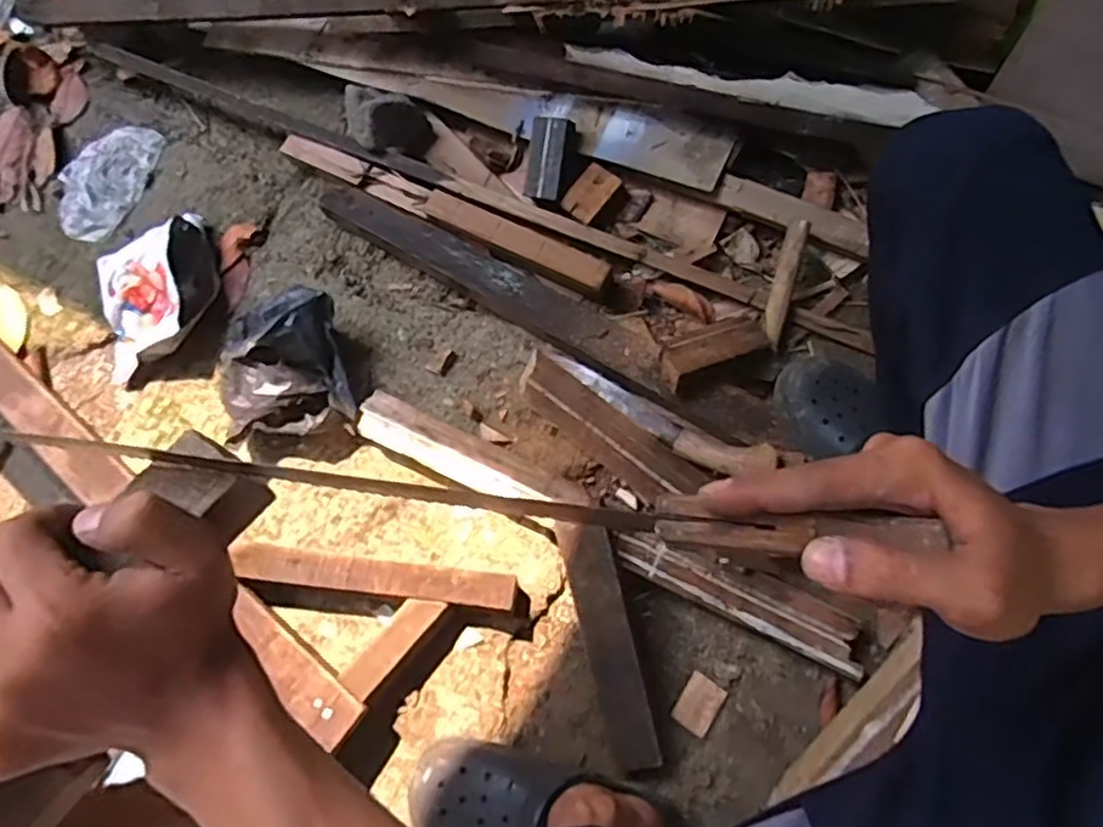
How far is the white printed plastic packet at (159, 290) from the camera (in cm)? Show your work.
Edge pixels: (194, 215), (119, 387)
Physical size ≈ 26.5 cm
Size in pixels = √((194 − 119)² + (387 − 215)²) = 188 px
Focal length ≈ 710 px
Depth = focal length × physical size ÷ size in pixels = 710 × 26.5 ÷ 188 = 100.1 cm
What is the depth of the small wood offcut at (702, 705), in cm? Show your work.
Edge pixels: (713, 680), (685, 731)
Physical size ≈ 6.7 cm
Size in pixels = √((713 − 685)² + (731 − 680)²) = 58 px
Depth = focal length × physical size ÷ size in pixels = 710 × 6.7 ÷ 58 = 82.0 cm
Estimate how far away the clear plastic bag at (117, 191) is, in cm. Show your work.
Edge pixels: (153, 129), (67, 237)
Physical size ≈ 22.4 cm
Size in pixels = √((153 − 67)² + (237 − 129)²) = 138 px
Depth = focal length × physical size ÷ size in pixels = 710 × 22.4 ÷ 138 = 115.2 cm
